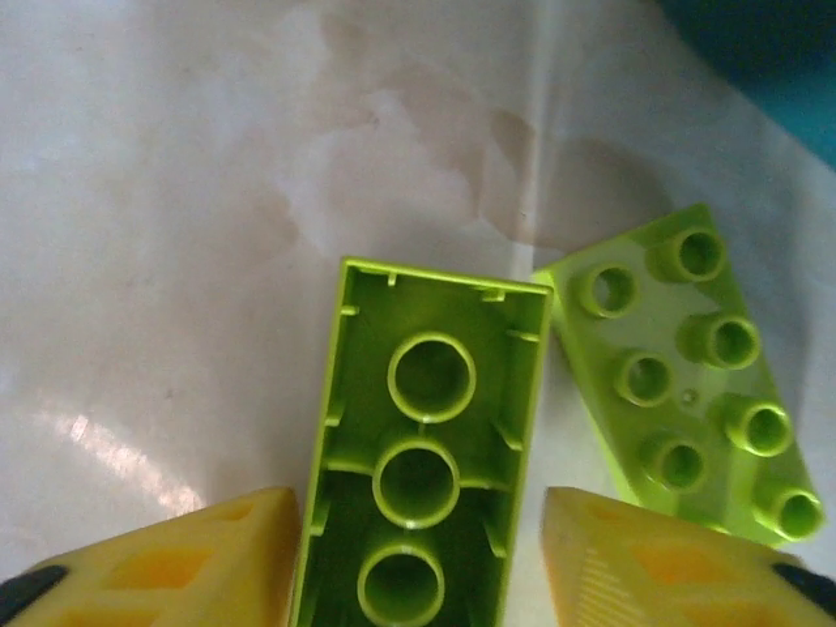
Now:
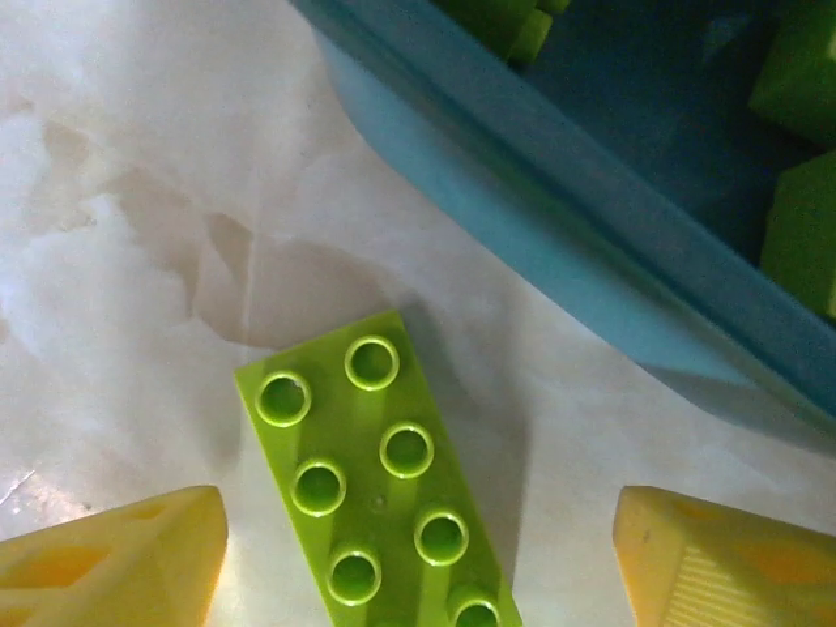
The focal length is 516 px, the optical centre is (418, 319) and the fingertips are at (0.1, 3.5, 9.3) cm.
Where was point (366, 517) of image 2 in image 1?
[677, 413]
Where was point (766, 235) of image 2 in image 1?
out of view
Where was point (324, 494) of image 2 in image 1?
[647, 387]
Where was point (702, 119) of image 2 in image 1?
out of view
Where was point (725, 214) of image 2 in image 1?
out of view
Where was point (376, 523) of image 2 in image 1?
[688, 418]
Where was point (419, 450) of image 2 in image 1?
[733, 344]
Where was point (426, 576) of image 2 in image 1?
[733, 472]
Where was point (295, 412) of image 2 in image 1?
[621, 304]
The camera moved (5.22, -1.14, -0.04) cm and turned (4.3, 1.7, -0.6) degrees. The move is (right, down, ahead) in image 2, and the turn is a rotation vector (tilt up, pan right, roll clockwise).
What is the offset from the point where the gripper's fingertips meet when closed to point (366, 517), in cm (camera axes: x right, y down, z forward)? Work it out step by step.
Same point in image 1: (677, 413)
Lens distortion: small
Corrected for the turn = (677, 413) rotated by (-4.3, -1.7, 0.6) degrees = (661, 455)
Parallax in x = 661 - 366 = 295 px
Pixels from centre = 661 - 418 = 243 px
Depth = (focal length · move right - pixels from centre · move ahead) / parallax = (516 · 5.22 - 243 · (-0.04)) / 295 = (2693.52 - (-9.72)) / 295 = 2703.24 / 295 = 9.2 cm
Right of the camera = (x - centre x) · depth / focal length = (366 - 418) · 9.2 / 516 = -0.9 cm
Down from the camera = (y - centre y) · depth / focal length = (517 - 319) · 9.2 / 516 = 3.5 cm
From the fingertips = (right, down, depth) - fingertips = (-0.9, 3.5, 9.2) - (0.1, 3.5, 9.3) = (-1.0, 0.0, -0.1) cm
Between the fingers? yes
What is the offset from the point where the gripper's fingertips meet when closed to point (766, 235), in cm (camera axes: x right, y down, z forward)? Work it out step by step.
Same point in image 1: out of view, so can't triangulate
Estimated depth ≈ 10.2 cm
Right of the camera = (x - centre x) · depth / focal length = (766 - 418) · 10.2 / 516 = 6.9 cm
Down from the camera = (y - centre y) · depth / focal length = (235 - 319) · 10.2 / 516 = -1.7 cm
From the fingertips = (right, down, depth) - fingertips = (6.9, -1.7, 10.2) - (0.1, 3.5, 9.3) = (6.8, -5.2, 0.9) cm
Between the fingers? no
